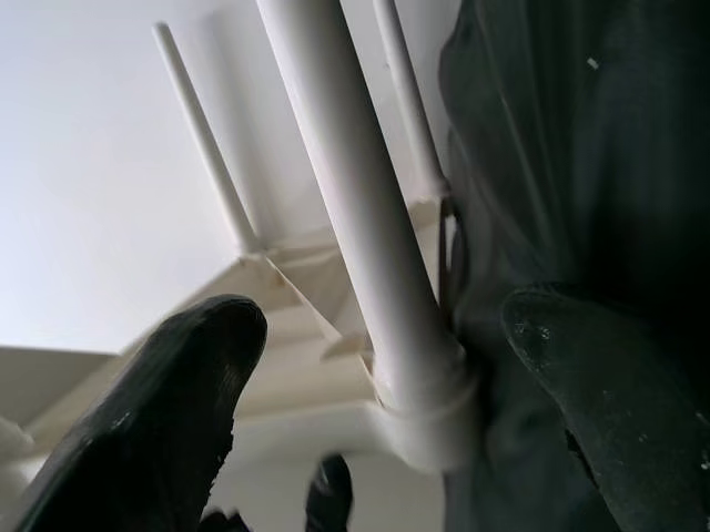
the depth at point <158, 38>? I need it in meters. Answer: 0.646
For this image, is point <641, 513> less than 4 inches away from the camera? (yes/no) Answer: Yes.
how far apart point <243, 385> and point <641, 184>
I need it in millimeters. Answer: 85
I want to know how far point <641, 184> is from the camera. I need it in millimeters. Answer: 79
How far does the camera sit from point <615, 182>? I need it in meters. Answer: 0.084
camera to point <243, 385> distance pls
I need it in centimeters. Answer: 9.2
